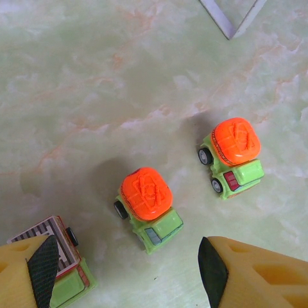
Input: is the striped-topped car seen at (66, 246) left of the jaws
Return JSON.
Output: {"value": true}
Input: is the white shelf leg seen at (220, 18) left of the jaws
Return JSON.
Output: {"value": false}
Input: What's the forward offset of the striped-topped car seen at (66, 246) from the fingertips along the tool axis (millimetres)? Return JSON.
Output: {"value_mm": 21}
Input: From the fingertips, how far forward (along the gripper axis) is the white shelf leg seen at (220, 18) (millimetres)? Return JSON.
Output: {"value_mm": 196}
